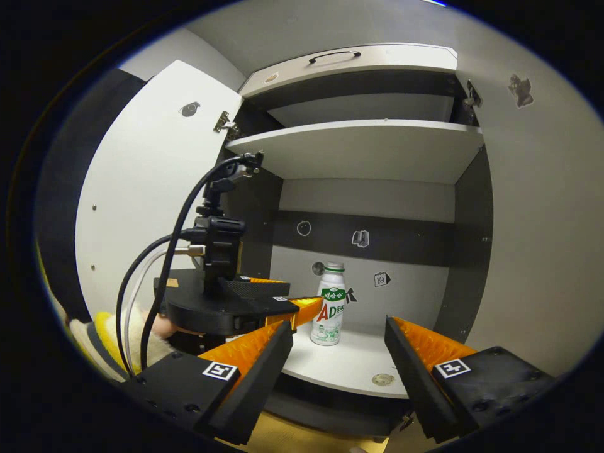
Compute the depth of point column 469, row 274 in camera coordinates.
Maybe 0.229 metres.
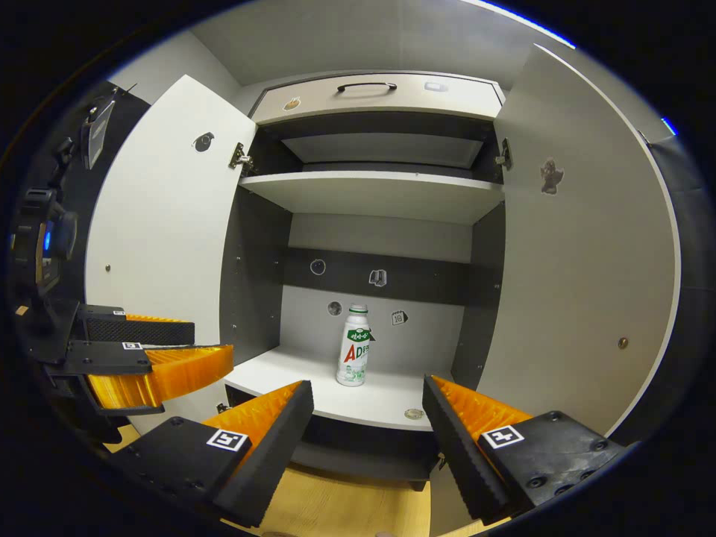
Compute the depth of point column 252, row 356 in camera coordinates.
Maybe 0.514 metres.
